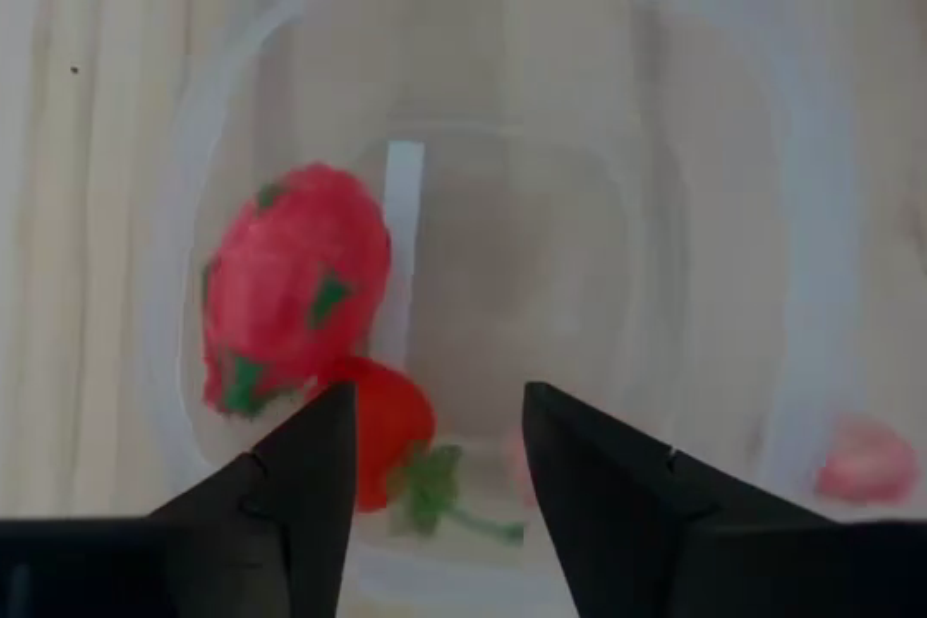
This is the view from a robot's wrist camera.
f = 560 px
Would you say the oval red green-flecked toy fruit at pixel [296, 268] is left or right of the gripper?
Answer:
left
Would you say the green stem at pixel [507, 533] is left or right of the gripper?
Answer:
right
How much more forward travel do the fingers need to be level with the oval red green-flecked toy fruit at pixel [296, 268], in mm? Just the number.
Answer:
45
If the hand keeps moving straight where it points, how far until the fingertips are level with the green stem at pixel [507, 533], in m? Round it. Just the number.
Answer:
0.05
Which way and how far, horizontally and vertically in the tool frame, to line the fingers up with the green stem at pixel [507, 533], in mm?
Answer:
right: 27 / down: 70
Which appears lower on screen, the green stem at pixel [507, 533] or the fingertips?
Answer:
the green stem at pixel [507, 533]
